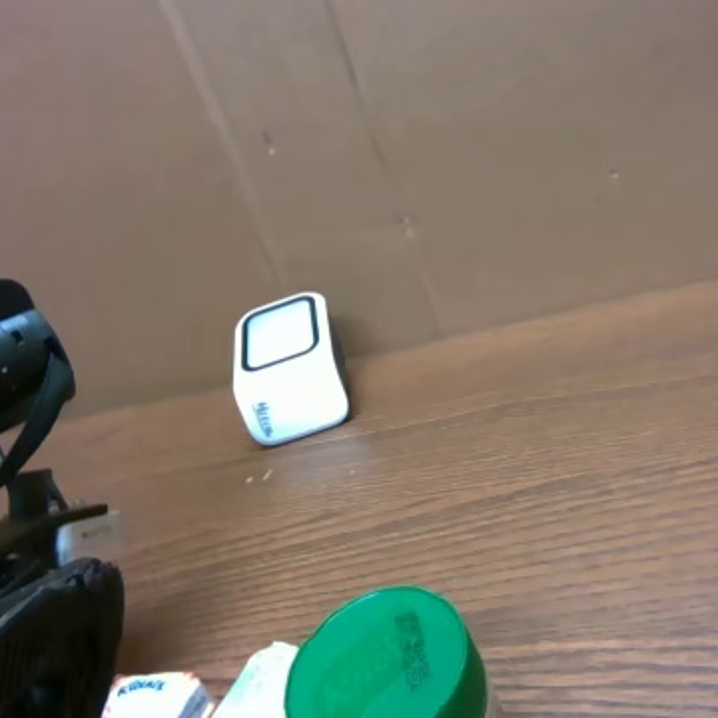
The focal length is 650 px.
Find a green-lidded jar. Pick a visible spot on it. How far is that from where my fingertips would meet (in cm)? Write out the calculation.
Where the fingertips would meet: pixel (435, 594), depth ≈ 9.5 cm
Green-lidded jar: pixel (387, 665), depth ≈ 21.8 cm
Forward = object depth − fingertip depth = 21.8 − 9.5 = 12.3 cm
Right of the fingertips ≈ -1.6 cm
Down from the fingertips ≈ 7.0 cm
Distance = √(forward² + right² + down²) = √(12.3² + (-1.6)² + 7.0²) = 14.2 cm
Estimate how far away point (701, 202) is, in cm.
56.0
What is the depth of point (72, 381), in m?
0.30
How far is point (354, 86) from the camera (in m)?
0.56
